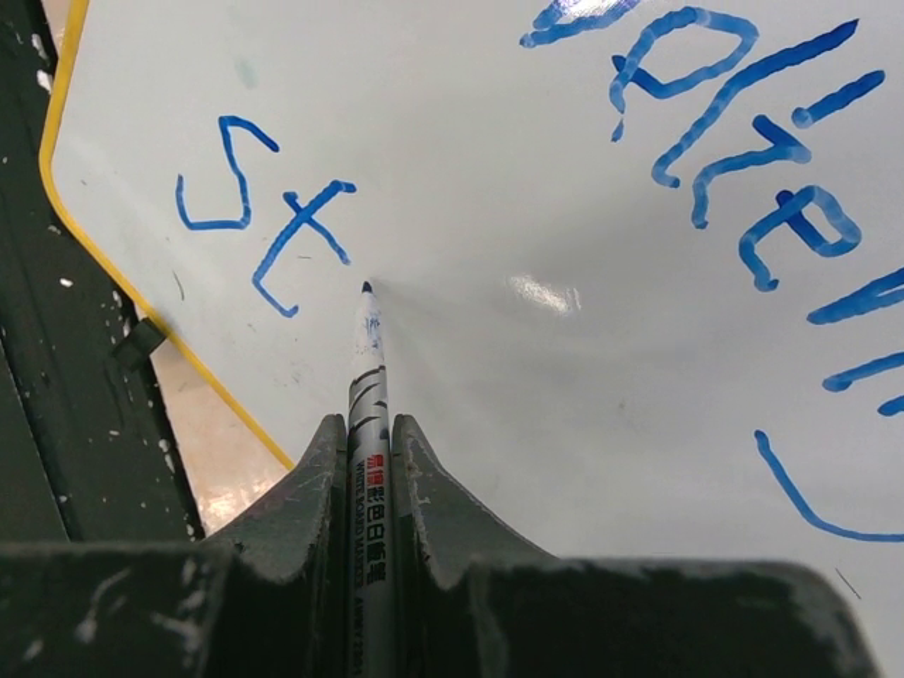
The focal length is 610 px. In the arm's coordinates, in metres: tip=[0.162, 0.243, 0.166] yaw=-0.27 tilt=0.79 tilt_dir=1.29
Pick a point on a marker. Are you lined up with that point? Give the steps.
Marker: at (369, 459)
Spot straight below the gripper: (378, 360)
Gap right in the picture ≈ -0.001 m
Gap up in the picture ≈ 0.002 m
Picture right, in the arm's axes = (cos(yaw), sin(yaw)) = (cos(-0.27), sin(-0.27)) = (0.964, -0.267)
Picture up, in the arm's axes = (-sin(yaw), cos(yaw)) = (0.267, 0.964)
Move = gap right × picture right + gap up × picture up = -0.001 × (0.964, -0.267) + 0.002 × (0.267, 0.964) = (0.000, 0.002) m
Target = tip + move = (0.162, 0.243) + (0.000, 0.002) = (0.162, 0.245) m
Length of the move = √(0.000² + 0.002²) = 0.002 m
Lined up (within 0.02 m)? 0.002 < 0.02, so yes
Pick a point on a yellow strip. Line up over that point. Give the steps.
Yellow strip: at (50, 141)
Spot straight below the gripper: (378, 360)
Gap right in the picture ≈ -0.133 m
Gap up in the picture ≈ 0.093 m
Picture right, in the arm's axes = (cos(yaw), sin(yaw)) = (cos(-0.27), sin(-0.27)) = (0.964, -0.267)
Picture up, in the arm's axes = (-sin(yaw), cos(yaw)) = (0.267, 0.964)
Move = gap right × picture right + gap up × picture up = -0.133 × (0.964, -0.267) + 0.093 × (0.267, 0.964) = (-0.103, 0.125) m
Target = tip + move = (0.162, 0.243) + (-0.103, 0.125) = (0.059, 0.368) m
Length of the move = √((-0.103)² + 0.125²) = 0.162 m
Lined up before moving (within 0.02 m)? 0.162 ≥ 0.02, so no
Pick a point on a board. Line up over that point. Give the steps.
Board: at (649, 197)
Spot straight below the gripper: (378, 360)
Gap right in the picture ≈ 0.062 m
Gap up in the picture ≈ 0.056 m
Picture right, in the arm's axes = (cos(yaw), sin(yaw)) = (cos(-0.27), sin(-0.27)) = (0.964, -0.267)
Picture up, in the arm's axes = (-sin(yaw), cos(yaw)) = (0.267, 0.964)
Move = gap right × picture right + gap up × picture up = 0.062 × (0.964, -0.267) + 0.056 × (0.267, 0.964) = (0.075, 0.037) m
Target = tip + move = (0.162, 0.243) + (0.075, 0.037) = (0.237, 0.280) m
Length of the move = √(0.075² + 0.037²) = 0.084 m
Lined up before moving (within 0.02 m)? 0.084 ≥ 0.02, so no
